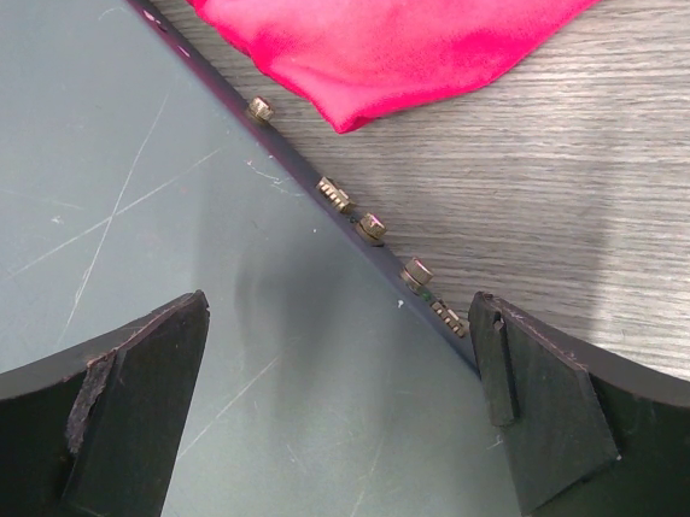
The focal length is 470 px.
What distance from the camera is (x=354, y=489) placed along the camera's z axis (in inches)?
6.14

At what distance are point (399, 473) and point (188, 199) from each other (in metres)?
0.12

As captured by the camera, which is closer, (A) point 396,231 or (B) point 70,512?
(B) point 70,512

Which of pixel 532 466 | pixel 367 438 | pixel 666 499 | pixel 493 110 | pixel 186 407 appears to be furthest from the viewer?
pixel 493 110

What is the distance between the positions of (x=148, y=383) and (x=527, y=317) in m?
0.09

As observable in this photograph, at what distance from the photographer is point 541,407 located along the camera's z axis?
0.10 m

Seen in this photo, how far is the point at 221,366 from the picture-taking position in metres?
0.17

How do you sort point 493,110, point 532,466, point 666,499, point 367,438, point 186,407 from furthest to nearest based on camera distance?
1. point 493,110
2. point 367,438
3. point 186,407
4. point 532,466
5. point 666,499

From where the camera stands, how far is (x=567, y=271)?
0.553 feet

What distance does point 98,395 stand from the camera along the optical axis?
0.282ft

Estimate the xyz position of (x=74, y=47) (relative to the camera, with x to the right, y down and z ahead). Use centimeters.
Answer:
(-11.1, -8.6, 19.0)

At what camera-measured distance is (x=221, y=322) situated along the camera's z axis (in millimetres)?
170

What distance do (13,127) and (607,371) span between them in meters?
0.24

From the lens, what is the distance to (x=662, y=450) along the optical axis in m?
0.06

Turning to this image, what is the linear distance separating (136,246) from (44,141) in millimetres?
67

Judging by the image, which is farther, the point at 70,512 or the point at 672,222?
the point at 672,222

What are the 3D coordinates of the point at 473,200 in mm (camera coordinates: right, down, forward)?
(49, -22, 180)

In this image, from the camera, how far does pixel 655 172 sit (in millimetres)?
157

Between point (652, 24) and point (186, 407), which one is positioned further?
point (652, 24)

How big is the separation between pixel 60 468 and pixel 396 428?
100 mm

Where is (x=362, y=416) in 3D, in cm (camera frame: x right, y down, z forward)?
(0.6, 5.1, 15.4)

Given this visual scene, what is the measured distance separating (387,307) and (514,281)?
56 millimetres

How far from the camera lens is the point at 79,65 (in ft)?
0.62
